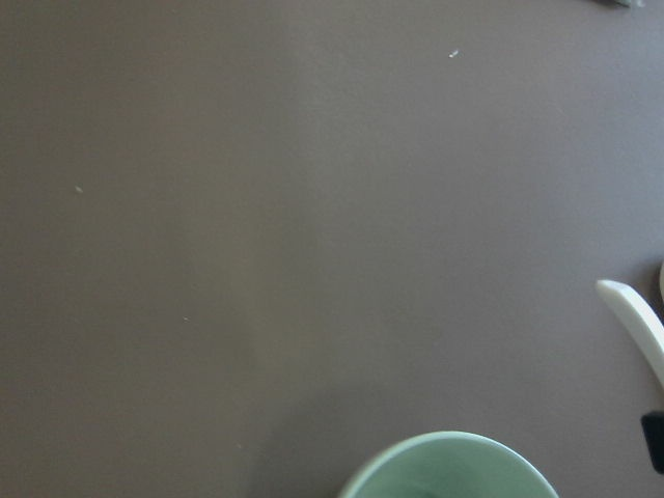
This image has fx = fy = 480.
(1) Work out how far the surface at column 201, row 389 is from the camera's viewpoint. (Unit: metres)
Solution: 0.260 m
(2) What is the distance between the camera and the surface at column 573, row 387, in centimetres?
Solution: 31.1 cm
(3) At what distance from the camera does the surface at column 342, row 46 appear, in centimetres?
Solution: 33.2 cm
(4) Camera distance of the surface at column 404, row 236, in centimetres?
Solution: 30.9 cm
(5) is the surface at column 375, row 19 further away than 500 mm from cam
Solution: No
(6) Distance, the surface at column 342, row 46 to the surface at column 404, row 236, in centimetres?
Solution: 13.9 cm
